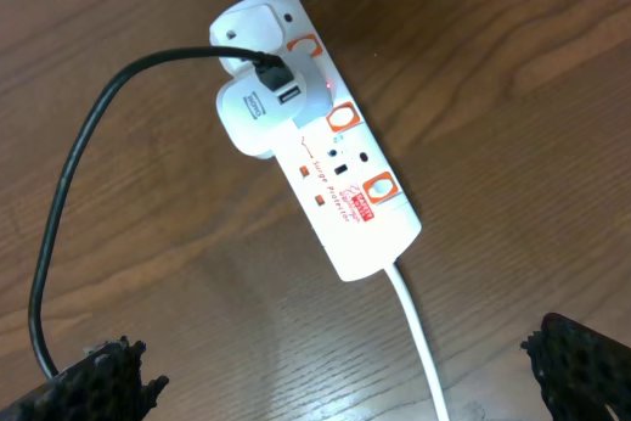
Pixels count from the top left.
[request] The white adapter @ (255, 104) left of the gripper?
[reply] Yes.
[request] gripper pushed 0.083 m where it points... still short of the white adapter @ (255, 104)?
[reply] Yes.
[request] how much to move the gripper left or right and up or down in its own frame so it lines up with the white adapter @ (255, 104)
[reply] 0.040 m left, then 0.035 m up.
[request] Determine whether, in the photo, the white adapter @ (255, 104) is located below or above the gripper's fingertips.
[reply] Above.
